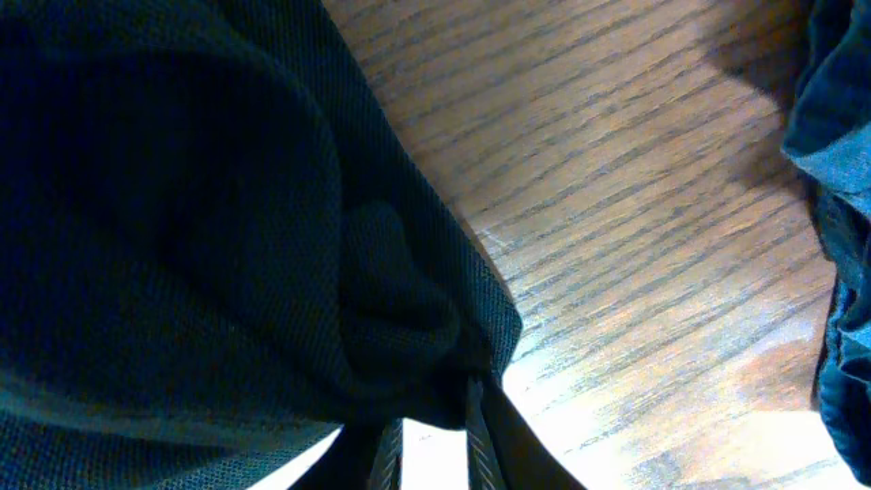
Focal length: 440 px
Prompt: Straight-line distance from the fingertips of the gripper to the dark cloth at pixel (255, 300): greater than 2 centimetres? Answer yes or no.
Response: Yes

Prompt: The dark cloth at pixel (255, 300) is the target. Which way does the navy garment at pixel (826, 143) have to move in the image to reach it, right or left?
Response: Left

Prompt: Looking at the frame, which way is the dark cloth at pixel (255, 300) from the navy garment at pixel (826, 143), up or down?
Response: Down

